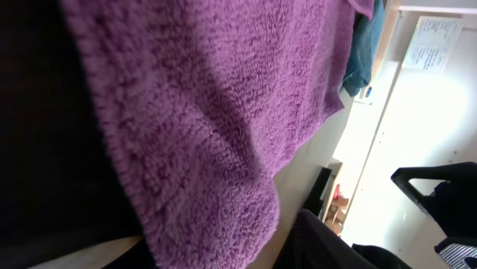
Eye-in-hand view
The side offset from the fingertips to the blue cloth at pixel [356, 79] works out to 7 inches to the right.
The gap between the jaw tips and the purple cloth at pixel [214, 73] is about 2 inches.
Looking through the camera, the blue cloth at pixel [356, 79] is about 15 inches away.
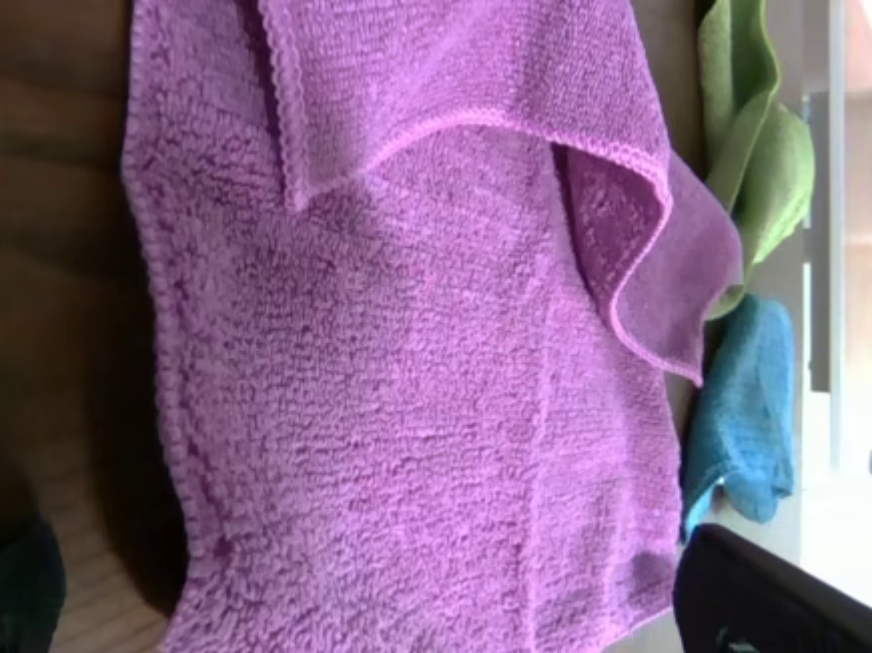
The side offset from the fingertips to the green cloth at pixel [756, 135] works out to 9 inches to the right.
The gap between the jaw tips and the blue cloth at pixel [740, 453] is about 14 inches.
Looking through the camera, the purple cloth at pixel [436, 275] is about 7 inches away.
